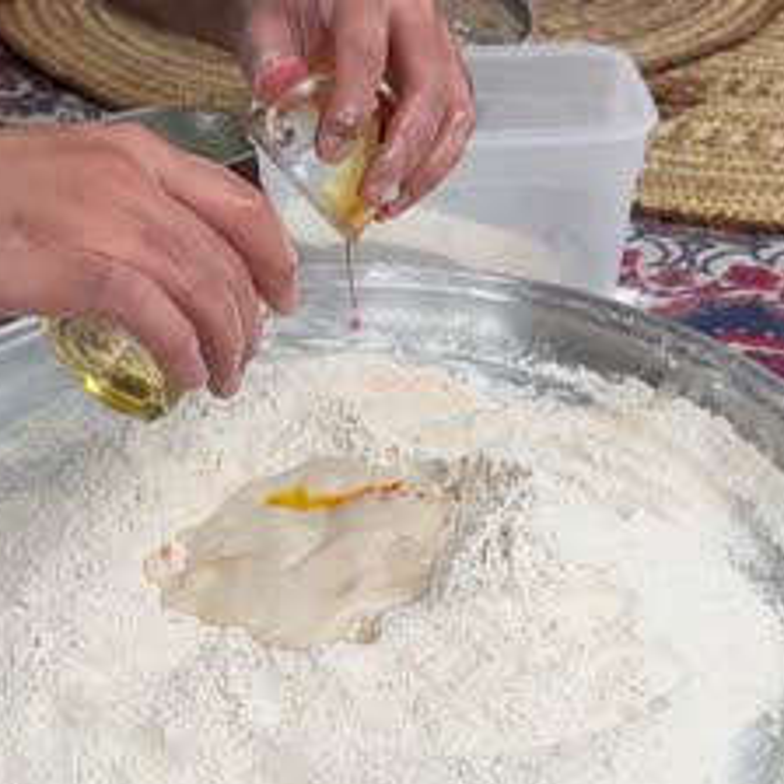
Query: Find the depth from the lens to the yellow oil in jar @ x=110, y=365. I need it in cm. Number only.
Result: 98.1
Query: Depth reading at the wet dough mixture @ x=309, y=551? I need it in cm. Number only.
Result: 101.7
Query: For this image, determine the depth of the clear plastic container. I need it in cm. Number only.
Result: 120.5
